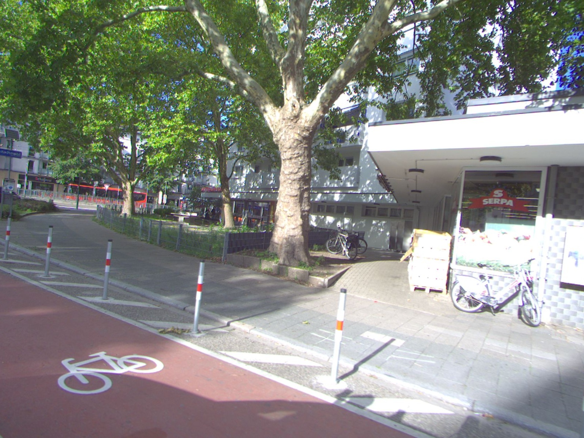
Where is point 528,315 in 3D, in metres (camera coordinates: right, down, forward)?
(4.58, 1.79, 6.90)

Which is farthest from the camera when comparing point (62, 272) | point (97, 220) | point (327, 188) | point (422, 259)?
point (327, 188)

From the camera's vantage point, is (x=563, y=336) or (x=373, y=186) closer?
(x=563, y=336)

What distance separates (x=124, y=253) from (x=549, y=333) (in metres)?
10.2

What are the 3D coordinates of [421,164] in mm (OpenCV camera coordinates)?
(2950, -1194, 8216)

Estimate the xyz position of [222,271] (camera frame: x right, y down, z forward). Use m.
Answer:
(-1.68, 1.22, 8.70)

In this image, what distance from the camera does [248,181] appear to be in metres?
36.1

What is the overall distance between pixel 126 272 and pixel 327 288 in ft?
14.7

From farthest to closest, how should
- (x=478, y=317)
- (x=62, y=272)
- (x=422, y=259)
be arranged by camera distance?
(x=422, y=259), (x=62, y=272), (x=478, y=317)

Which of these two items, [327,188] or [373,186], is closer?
[373,186]

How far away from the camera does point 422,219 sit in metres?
20.4

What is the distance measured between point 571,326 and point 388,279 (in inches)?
156

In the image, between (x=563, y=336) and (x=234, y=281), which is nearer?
(x=563, y=336)

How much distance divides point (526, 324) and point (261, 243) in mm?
7975

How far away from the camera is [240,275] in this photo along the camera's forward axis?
328 inches

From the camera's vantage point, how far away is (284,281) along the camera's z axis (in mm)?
8257

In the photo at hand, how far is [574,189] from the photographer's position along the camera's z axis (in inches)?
270

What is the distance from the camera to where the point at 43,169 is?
65512 mm

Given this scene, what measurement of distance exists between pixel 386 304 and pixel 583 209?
4058 mm

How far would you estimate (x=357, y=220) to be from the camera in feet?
80.1

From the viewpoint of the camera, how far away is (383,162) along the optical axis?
8504mm

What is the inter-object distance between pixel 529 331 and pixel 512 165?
3192mm

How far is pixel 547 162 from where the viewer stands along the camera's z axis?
685cm
